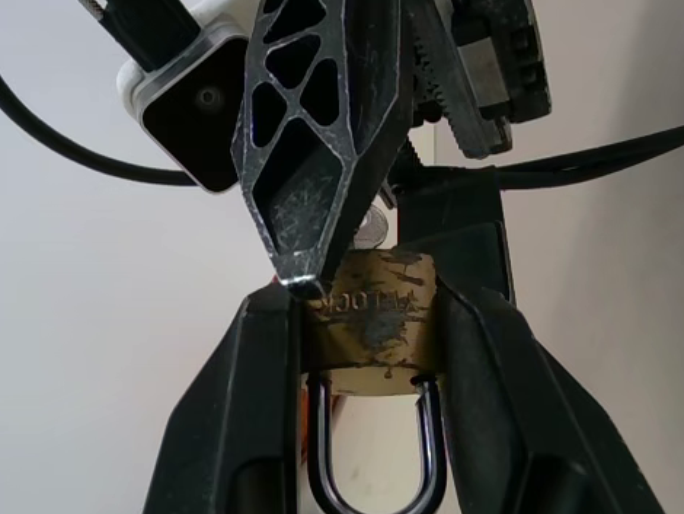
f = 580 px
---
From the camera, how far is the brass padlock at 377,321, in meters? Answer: Roughly 0.09 m.
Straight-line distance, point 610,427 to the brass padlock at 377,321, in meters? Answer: They're about 0.04 m apart.
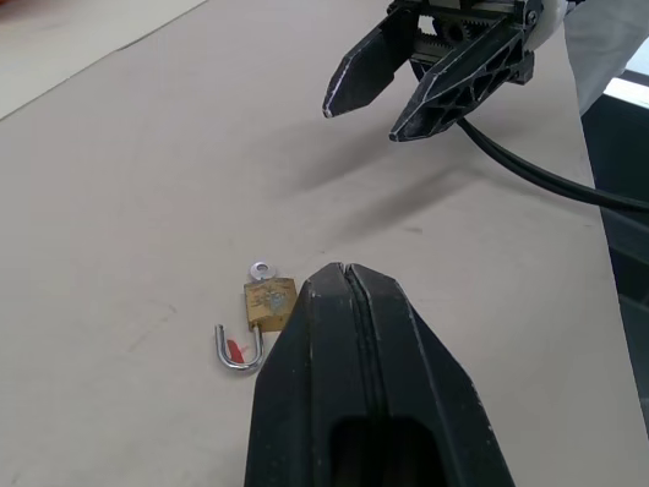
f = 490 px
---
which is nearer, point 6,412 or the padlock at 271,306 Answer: The closer one is point 6,412.
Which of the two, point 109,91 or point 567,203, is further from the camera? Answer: Point 109,91 is further away.
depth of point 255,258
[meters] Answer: Estimated at 0.23 m.
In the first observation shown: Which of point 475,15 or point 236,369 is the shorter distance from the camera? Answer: Point 236,369 is nearer the lens.
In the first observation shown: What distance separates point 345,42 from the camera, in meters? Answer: Point 345,42 sits about 0.09 m away.
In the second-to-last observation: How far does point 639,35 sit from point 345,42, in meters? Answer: Best guess: 0.28 m.
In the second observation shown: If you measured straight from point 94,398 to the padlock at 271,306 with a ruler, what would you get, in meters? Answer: approx 0.08 m
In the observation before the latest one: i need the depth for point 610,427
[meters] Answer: Looks like 0.07 m.
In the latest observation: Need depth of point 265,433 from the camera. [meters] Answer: Close to 0.06 m.
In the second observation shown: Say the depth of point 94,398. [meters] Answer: The camera is 0.17 m from point 94,398.
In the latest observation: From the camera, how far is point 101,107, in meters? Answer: Around 0.32 m.
